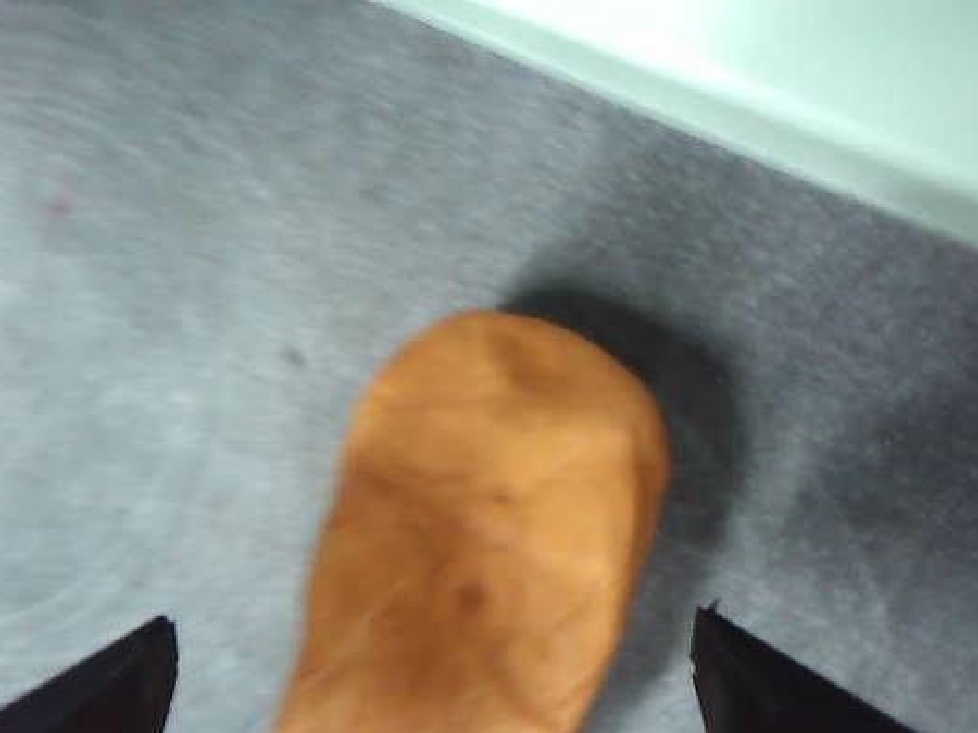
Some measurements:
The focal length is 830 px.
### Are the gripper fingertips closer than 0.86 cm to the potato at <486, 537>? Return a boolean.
False

